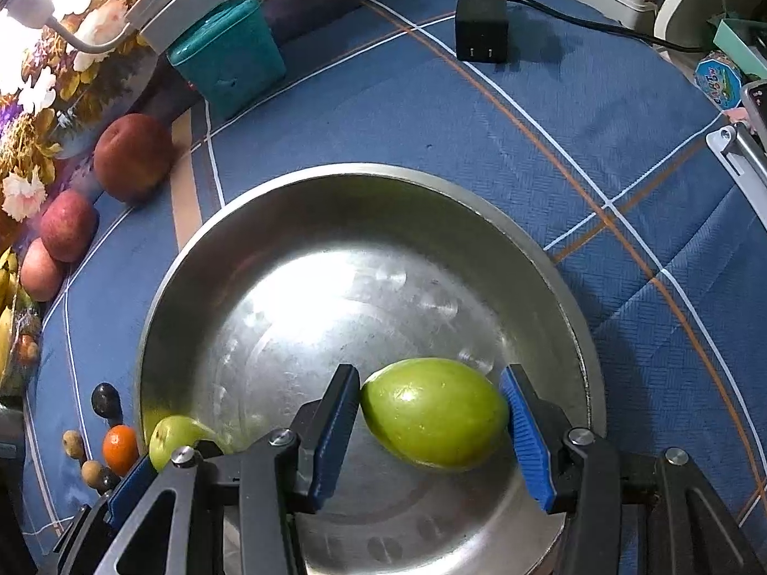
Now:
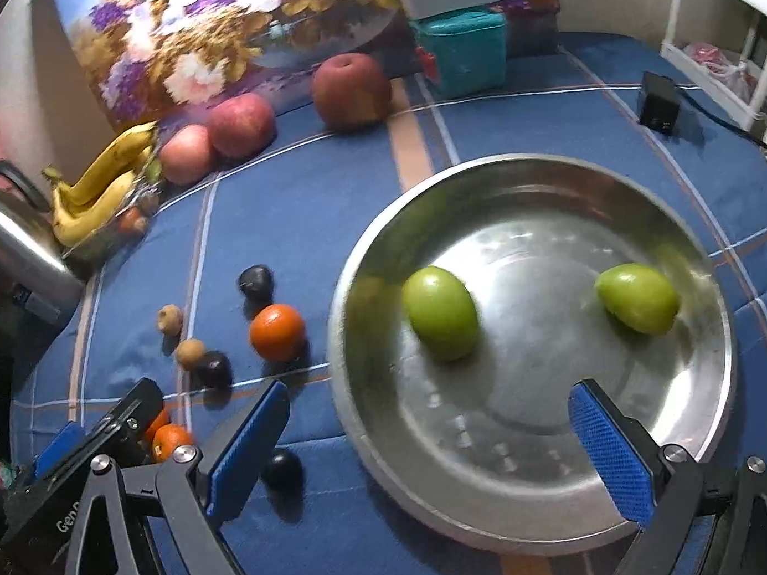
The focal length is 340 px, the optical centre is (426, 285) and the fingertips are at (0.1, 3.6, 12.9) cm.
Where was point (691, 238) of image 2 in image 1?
[519, 239]
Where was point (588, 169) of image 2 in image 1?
[354, 175]
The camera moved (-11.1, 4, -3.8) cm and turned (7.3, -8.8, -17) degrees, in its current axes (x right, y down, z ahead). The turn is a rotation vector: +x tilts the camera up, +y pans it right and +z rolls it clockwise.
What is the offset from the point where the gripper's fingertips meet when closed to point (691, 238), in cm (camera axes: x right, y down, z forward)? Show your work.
In image 1: (519, 239)
Lens distortion: too large to triangulate
Depth ≈ 16.8 cm
Right of the camera ≈ 17.0 cm
Down from the camera ≈ -3.0 cm
From the fingertips = (right, down, depth) - fingertips = (17.0, -3.0, 16.8) - (0.1, 3.6, 12.9) = (16.9, -6.6, 3.9) cm
Between the fingers? no
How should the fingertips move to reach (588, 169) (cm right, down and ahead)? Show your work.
In image 1: (354, 175)
Lens distortion: too large to triangulate
Depth ≈ 20.3 cm
Right of the camera ≈ 11.0 cm
Down from the camera ≈ -7.9 cm
From the fingertips = (right, down, depth) - fingertips = (11.0, -7.9, 20.3) - (0.1, 3.6, 12.9) = (10.9, -11.5, 7.4) cm
Between the fingers? no
